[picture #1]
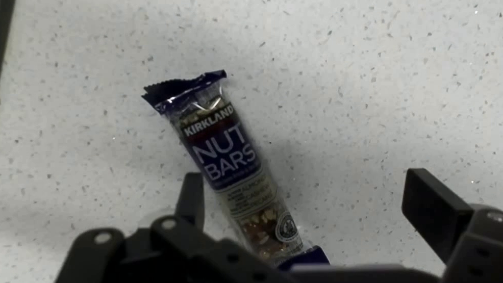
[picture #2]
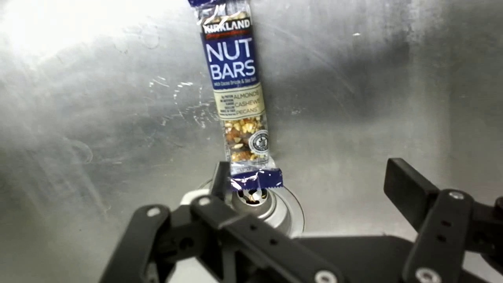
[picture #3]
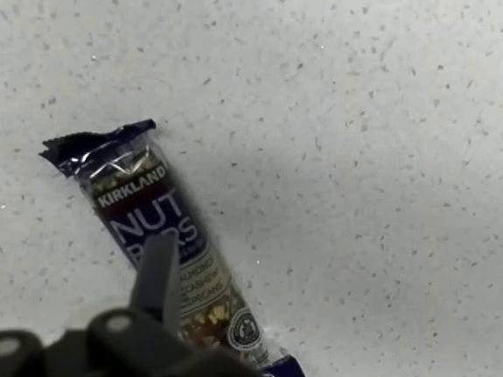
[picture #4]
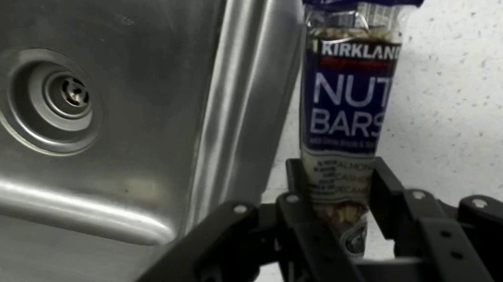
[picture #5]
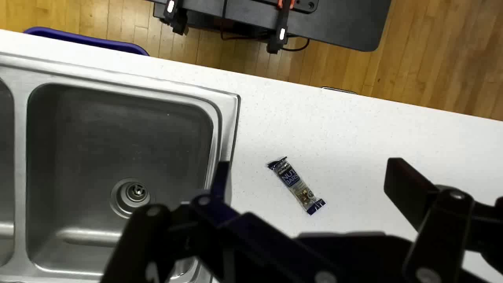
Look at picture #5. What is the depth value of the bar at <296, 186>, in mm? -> 650mm
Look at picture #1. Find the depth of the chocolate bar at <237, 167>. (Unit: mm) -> 219mm
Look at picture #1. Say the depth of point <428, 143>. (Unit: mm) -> 256mm
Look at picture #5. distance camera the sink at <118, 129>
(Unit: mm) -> 704mm
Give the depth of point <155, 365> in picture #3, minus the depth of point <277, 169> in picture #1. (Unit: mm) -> -146mm
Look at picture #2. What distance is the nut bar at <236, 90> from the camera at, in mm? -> 206mm
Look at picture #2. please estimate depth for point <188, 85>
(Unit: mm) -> 227mm
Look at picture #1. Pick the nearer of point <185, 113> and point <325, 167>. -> Point <185, 113>
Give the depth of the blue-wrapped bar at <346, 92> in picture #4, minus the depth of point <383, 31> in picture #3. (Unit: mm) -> -144mm
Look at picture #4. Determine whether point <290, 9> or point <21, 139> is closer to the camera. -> Point <290, 9>
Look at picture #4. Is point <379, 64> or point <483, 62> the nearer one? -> Point <379, 64>
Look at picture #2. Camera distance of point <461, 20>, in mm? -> 189mm
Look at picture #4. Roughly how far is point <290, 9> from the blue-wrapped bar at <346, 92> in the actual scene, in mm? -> 95mm
